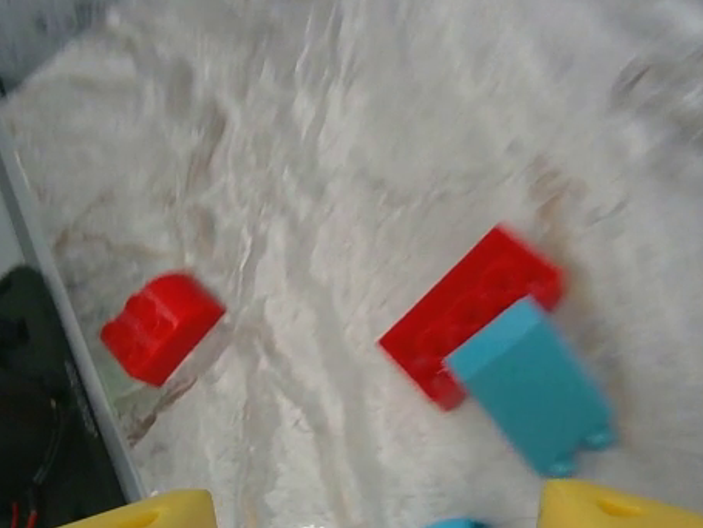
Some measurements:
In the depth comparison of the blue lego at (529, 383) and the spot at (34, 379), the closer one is the blue lego at (529, 383).
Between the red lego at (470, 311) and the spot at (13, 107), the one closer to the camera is the red lego at (470, 311).
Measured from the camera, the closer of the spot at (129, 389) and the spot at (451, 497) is the spot at (451, 497).
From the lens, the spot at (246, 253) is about 290 mm away.
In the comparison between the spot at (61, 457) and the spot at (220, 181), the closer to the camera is the spot at (61, 457).
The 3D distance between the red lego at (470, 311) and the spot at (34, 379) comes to 210 mm.
